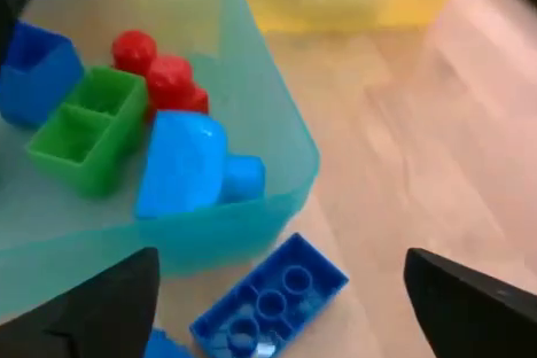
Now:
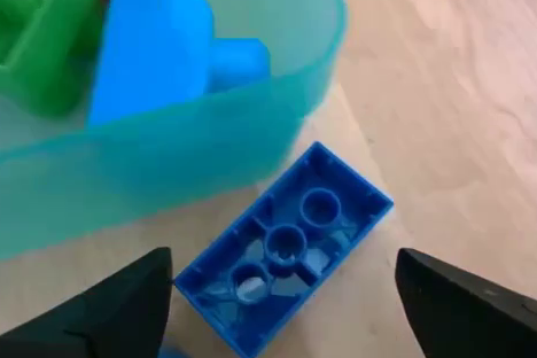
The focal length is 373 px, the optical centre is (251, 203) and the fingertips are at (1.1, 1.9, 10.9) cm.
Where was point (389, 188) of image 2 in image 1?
[346, 268]
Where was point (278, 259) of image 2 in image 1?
[265, 316]
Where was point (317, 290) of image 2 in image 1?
[292, 343]
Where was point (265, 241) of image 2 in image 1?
[256, 302]
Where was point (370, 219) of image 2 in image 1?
[331, 291]
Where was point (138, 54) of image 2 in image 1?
[175, 166]
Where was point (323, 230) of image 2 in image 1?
[298, 296]
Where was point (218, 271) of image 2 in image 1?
[221, 323]
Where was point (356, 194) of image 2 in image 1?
[322, 272]
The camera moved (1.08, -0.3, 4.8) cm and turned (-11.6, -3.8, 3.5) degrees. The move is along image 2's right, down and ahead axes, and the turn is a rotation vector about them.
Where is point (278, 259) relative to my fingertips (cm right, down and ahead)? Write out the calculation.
Match in image 1: (265, 316)
Lens distortion: small
Corrected for the turn = (265, 316) rotated by (11.6, 3.8, -3.5) degrees = (293, 236)
Parallax in y = 236 − 259 = -23 px
Pixels from centre = 236 − 203 = 33 px
Depth = (focal length × move down − pixels from centre × move ahead) / parallax = (373 × (-0.3) − 33 × 4.8) / (-23) = (-111.9 − 158.4) / (-23) = -270.3 / (-23) = 11.8 cm
Right of the camera = (x − centre x) × depth / focal length = (278 − 251) × 11.8 / 373 = 0.9 cm
Down from the camera = (y − centre y) × depth / focal length = (259 − 203) × 11.8 / 373 = 1.8 cm
Offset = (right, down, depth) − fingertips = (0.9, 1.8, 11.8) − (1.1, 1.9, 10.9) = (-0.2, -0.1, 0.9) cm
Would closing now pinch that exact spot? maybe
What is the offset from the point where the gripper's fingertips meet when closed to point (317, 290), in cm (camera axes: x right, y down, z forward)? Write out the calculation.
Match in image 1: (292, 343)
Lens distortion: small
Corrected for the turn = (292, 343) rotated by (11.6, 3.8, -3.5) degrees = (320, 260)
Parallax in y = 260 − 290 = -30 px
Pixels from centre = 260 − 203 = 57 px
Depth = (focal length × move down − pixels from centre × move ahead) / parallax = (373 × (-0.3) − 57 × 4.8) / (-30) = (-111.9 − 273.6) / (-30) = -385.5 / (-30) = 12.8 cm
Right of the camera = (x − centre x) × depth / focal length = (317 − 251) × 12.8 / 373 = 2.3 cm
Down from the camera = (y − centre y) × depth / focal length = (290 − 203) × 12.8 / 373 = 3.0 cm
Offset = (right, down, depth) − fingertips = (2.3, 3.0, 12.8) − (1.1, 1.9, 10.9) = (1.2, 1.1, 1.9) cm
Would closing now pinch that exact spot? maybe
